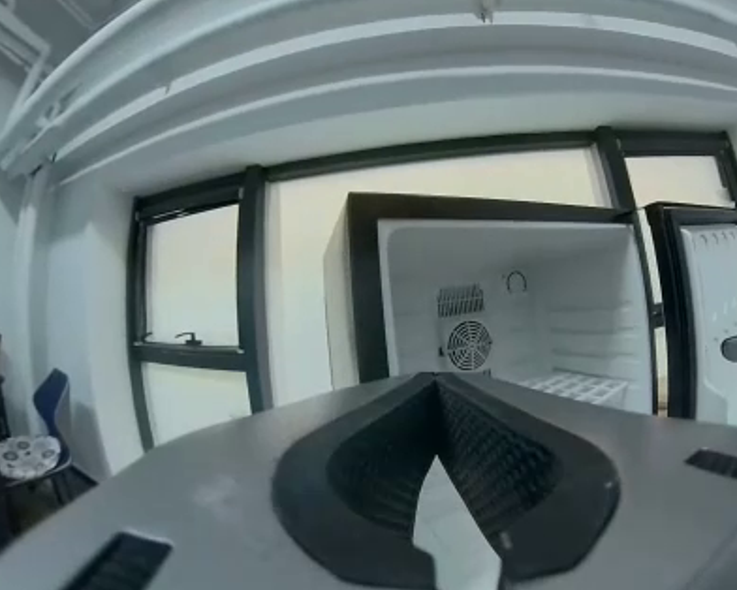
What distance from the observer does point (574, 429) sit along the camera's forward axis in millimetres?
62

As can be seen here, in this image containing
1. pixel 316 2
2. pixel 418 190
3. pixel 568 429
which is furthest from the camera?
pixel 418 190

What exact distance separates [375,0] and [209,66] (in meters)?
0.648

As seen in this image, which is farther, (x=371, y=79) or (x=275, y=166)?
(x=275, y=166)

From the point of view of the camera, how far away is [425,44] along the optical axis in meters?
0.752

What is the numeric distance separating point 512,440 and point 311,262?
1.260 meters

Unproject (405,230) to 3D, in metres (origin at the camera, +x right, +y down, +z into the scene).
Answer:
(0.028, -0.051, 0.218)

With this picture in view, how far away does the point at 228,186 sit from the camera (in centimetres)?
133.2

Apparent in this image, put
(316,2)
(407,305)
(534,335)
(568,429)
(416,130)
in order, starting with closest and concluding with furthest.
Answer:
(568,429), (407,305), (534,335), (316,2), (416,130)

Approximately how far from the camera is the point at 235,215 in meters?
1.347

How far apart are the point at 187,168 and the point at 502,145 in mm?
1508

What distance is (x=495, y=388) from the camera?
9.6 cm

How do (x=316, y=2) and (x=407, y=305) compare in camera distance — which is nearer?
(x=407, y=305)

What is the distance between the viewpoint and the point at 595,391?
335 mm

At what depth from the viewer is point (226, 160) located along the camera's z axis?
3.913 ft

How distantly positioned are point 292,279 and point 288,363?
14.93 inches

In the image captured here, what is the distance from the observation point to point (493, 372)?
46.6cm

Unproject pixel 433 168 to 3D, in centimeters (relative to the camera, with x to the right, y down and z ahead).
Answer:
(27.3, -55.4, 113.4)

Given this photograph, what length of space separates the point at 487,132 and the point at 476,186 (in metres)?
0.245

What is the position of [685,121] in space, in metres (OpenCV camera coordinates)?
(1.489, -0.767, 0.658)

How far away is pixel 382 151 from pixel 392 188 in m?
0.176

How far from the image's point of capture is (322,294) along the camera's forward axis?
1270 millimetres

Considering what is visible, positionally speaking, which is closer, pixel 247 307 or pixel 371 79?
pixel 371 79
